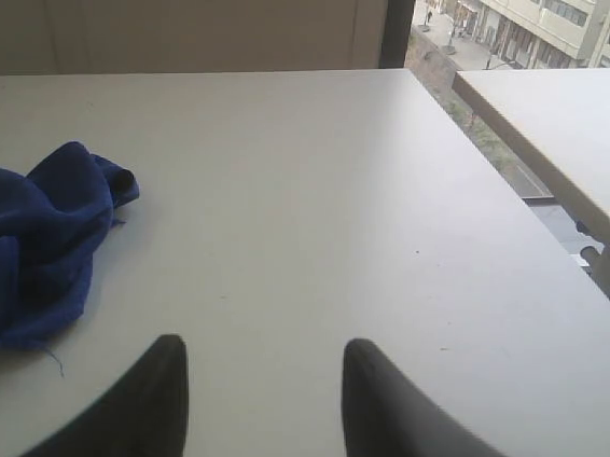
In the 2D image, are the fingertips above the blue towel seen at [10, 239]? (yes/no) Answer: No.
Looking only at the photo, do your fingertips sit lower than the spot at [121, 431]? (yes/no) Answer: No.
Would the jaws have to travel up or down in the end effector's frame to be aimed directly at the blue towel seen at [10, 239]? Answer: Down.
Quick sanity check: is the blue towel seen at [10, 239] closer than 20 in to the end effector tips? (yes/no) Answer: Yes.
